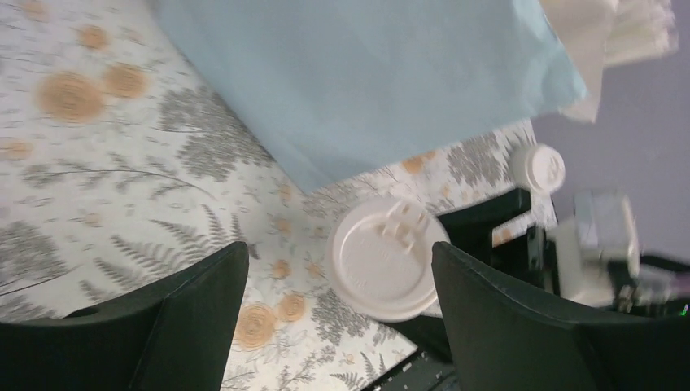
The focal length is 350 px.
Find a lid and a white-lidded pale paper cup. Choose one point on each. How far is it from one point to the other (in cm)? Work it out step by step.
Lid: pixel (384, 236), depth ~ 25.2 cm
White-lidded pale paper cup: pixel (538, 166), depth ~ 60.0 cm
Offset in the image plane ~ 31.4 cm
Depth offset = 60.0 - 25.2 = 34.8 cm
Distance = sqrt(offset in the image plane**2 + depth offset**2) = sqrt(31.4**2 + 34.8**2) = 46.9 cm
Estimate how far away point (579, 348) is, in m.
0.056
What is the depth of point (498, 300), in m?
0.086
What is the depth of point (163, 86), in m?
0.305
